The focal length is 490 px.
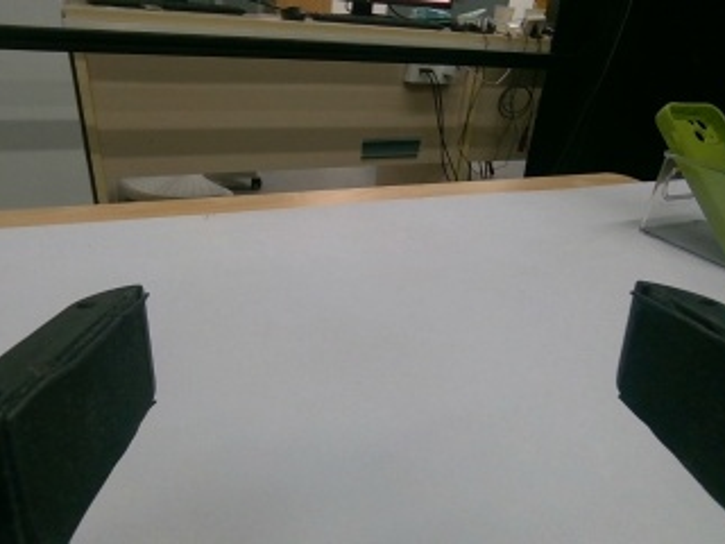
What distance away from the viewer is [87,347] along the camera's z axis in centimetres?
6.9

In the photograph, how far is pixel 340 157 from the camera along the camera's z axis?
1.583 m

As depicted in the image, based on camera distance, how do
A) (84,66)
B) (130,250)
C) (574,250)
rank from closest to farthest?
(130,250), (574,250), (84,66)

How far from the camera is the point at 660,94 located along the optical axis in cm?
138.0

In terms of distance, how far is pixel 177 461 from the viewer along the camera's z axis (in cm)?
18.9

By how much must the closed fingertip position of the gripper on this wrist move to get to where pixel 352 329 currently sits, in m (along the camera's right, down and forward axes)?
(-0.009, 0.026, 0.168)

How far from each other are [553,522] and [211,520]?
124 mm

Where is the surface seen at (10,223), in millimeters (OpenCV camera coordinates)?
(-309, -43, 410)

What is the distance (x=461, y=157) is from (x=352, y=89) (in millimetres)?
486

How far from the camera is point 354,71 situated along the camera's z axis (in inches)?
57.63

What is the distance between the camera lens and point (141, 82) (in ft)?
4.111

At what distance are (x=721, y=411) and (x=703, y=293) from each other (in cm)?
34.8

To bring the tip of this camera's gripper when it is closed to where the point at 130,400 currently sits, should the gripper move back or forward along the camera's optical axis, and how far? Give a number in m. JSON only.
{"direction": "back", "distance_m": 0.033}

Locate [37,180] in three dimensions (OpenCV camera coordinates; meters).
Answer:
(-0.849, -0.240, 1.227)

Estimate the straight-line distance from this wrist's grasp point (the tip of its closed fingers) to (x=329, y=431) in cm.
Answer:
11.7

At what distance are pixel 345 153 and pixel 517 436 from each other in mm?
1442

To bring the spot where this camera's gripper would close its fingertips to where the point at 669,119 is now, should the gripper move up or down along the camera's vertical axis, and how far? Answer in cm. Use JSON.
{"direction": "up", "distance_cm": 14.1}

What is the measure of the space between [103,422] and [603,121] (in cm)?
162.9

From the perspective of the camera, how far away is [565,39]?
4.661 feet

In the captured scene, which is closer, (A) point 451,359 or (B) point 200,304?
(A) point 451,359

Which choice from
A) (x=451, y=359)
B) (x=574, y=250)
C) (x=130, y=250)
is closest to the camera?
(x=451, y=359)

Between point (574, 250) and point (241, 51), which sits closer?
point (574, 250)

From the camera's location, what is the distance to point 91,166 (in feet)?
4.189

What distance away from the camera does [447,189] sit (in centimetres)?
59.0

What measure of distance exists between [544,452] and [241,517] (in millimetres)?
128

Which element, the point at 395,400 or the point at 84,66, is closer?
the point at 395,400

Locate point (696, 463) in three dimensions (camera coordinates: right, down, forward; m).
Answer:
(0.053, 0.030, 0.081)
